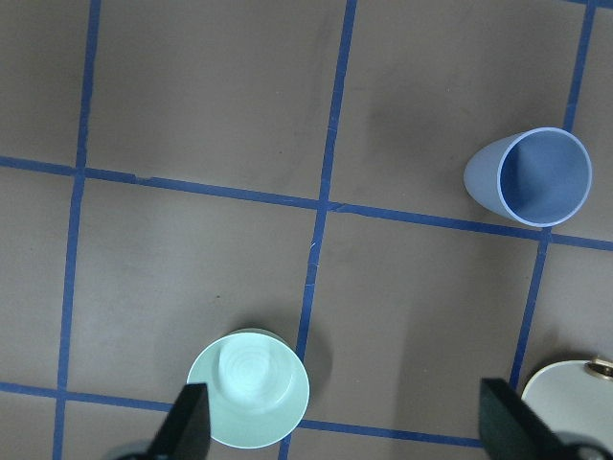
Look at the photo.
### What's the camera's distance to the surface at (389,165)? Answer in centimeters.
45.4 cm.

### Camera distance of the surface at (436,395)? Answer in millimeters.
488 mm.

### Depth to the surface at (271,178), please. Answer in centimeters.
45.2 cm.

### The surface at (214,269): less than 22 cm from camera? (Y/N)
N.

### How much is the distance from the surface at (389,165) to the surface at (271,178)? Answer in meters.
0.121 m.

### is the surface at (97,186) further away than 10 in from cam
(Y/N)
Y.

